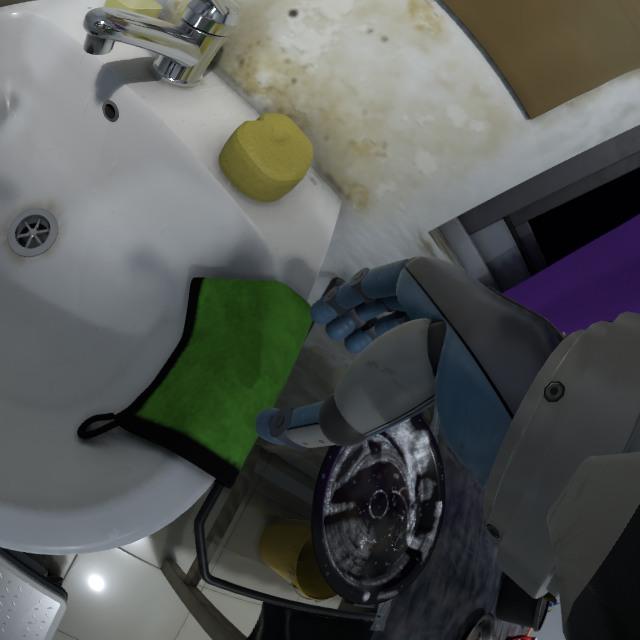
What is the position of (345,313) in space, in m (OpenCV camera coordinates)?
(0.015, -0.004, 0.175)

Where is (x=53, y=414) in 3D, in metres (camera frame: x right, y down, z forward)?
(-0.190, 0.068, 0.154)

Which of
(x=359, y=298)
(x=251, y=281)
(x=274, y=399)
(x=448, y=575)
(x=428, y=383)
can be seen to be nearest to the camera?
(x=428, y=383)

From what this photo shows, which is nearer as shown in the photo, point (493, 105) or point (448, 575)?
point (493, 105)

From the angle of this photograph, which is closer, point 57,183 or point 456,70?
point 456,70

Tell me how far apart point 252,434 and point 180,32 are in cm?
29.4

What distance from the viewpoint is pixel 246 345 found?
0.177 meters

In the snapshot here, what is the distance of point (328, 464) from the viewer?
0.244 m

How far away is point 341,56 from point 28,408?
0.381m

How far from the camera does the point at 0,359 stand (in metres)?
0.147

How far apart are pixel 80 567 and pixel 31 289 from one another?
87.1cm

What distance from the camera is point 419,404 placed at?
0.079 m

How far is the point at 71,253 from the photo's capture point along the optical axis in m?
0.232

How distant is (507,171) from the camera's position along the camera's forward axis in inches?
8.74

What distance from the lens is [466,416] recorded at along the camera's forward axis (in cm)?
6.0

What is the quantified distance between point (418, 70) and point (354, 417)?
27.3 centimetres

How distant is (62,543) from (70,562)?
0.900 metres

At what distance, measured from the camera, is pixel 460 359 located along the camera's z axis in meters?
0.065

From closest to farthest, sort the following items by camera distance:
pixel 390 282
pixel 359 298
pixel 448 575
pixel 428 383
pixel 428 383
pixel 390 282
pixel 359 298
pixel 448 575

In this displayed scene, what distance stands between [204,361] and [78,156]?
25.9cm

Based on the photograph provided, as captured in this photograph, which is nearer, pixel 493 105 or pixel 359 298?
pixel 359 298

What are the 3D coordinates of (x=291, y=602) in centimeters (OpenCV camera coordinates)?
(-2.5, 24.8, 18.8)

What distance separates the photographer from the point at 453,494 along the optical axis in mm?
402
